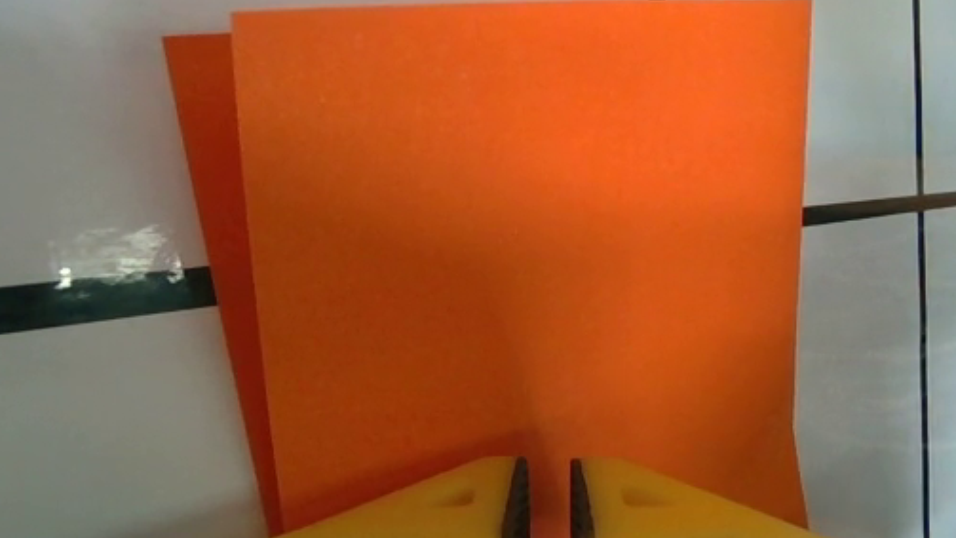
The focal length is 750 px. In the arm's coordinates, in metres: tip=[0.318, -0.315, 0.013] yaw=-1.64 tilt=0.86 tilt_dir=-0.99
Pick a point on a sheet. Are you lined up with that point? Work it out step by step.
Sheet: pixel (523, 213)
Going straight down, the gripper lands at: (534, 485)
Error right in the picture ≈ -0.005 m
Error up in the picture ≈ 0.035 m
Picture right, in the arm's axes = (cos(yaw), sin(yaw)) = (cos(-1.64), sin(-1.64)) = (-0.069, -0.998)
Picture up, in the arm's axes = (-sin(yaw), cos(yaw)) = (0.998, -0.069)
Move = error right · picture right + error up · picture up = -0.005 · (-0.069, -0.998) + 0.035 · (0.998, -0.069) = (0.035, 0.003) m
Target = tip + move = (0.318, -0.315) + (0.035, 0.003) = (0.353, -0.312) m
Length of the move = √(0.035² + 0.003²) = 0.035 m
Lined up (within 0.02 m)? 0.035 ≥ 0.02, so no
